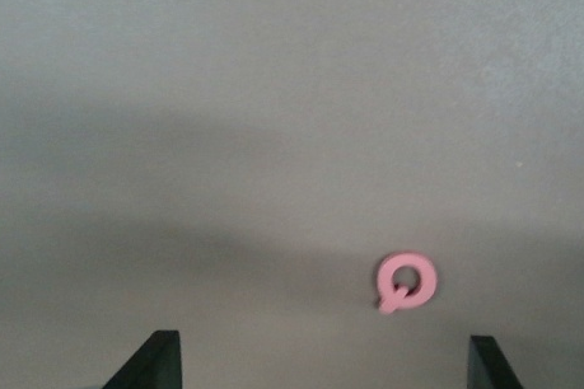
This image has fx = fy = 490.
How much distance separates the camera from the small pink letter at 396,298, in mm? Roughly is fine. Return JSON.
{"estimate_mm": 272}
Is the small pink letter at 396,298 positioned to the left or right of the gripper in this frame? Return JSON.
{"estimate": "right"}
